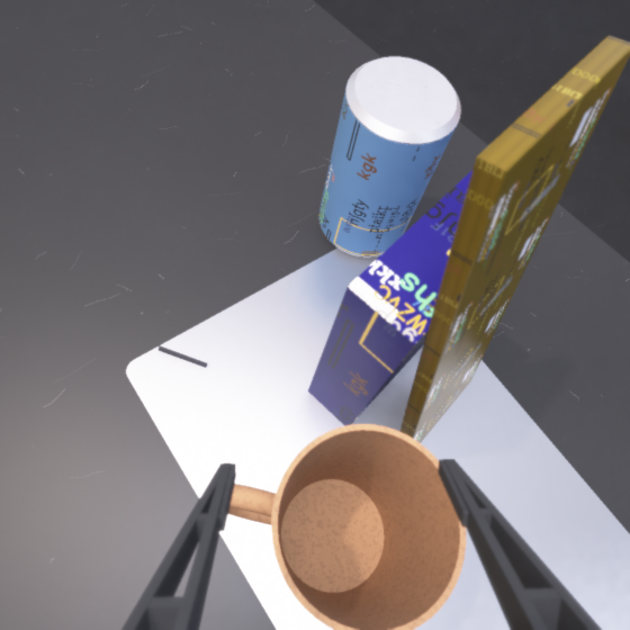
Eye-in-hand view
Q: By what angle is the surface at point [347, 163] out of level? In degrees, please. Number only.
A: 90
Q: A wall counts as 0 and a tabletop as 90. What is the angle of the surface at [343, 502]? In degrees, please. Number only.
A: 90
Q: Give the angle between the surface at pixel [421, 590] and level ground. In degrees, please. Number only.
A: 86
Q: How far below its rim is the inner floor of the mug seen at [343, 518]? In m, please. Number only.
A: 0.096
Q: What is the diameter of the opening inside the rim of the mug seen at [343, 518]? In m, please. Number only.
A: 0.075
